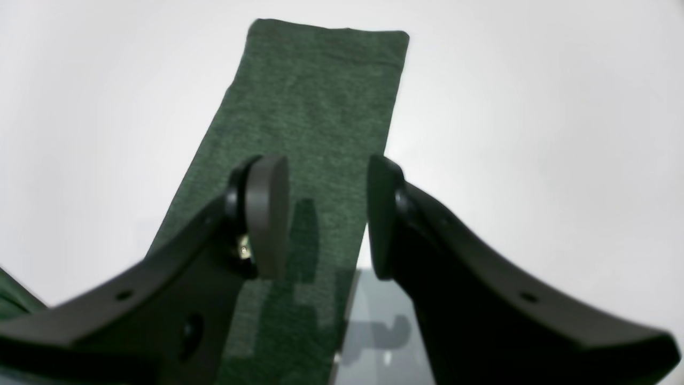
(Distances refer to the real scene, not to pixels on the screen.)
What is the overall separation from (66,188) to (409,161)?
226mm

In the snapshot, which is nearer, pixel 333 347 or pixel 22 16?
pixel 333 347

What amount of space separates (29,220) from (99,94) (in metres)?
0.10

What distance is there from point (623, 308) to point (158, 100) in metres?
0.29

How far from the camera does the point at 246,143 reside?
0.591ft

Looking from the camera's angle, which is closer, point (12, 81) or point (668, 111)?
point (668, 111)

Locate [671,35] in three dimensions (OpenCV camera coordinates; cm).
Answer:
(18.4, -8.8, 15.8)

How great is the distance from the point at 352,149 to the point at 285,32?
92 millimetres

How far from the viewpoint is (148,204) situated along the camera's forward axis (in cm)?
18.4

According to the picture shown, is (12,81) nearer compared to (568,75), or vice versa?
(568,75)

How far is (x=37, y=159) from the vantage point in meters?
0.20

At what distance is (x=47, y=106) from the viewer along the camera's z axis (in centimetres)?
21.1

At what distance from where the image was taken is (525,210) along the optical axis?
0.15m

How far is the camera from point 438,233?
73 millimetres

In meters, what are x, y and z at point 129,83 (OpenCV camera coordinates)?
(-0.147, -0.076, 0.203)

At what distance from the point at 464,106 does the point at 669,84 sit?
10.8 centimetres

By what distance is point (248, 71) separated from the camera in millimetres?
188

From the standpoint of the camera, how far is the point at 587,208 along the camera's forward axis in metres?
0.15

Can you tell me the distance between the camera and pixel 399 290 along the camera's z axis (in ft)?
0.50

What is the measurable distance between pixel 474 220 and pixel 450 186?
0.84 inches

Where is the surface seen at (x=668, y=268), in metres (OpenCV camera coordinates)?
(0.160, 0.036, 0.139)
